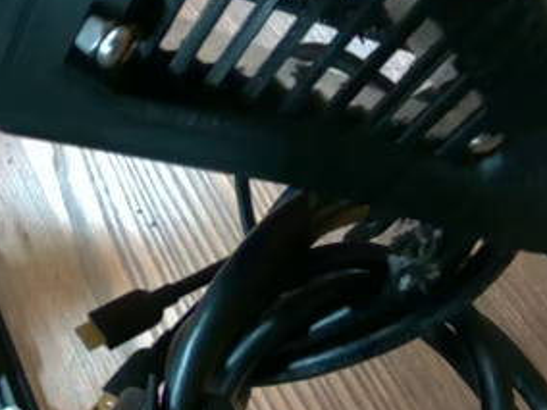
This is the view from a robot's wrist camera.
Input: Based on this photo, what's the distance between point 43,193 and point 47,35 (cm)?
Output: 39.7
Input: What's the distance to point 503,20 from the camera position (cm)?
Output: 7.1
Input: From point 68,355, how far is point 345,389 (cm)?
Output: 19.4
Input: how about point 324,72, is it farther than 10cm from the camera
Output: No.
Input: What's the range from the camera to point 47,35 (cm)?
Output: 6.9
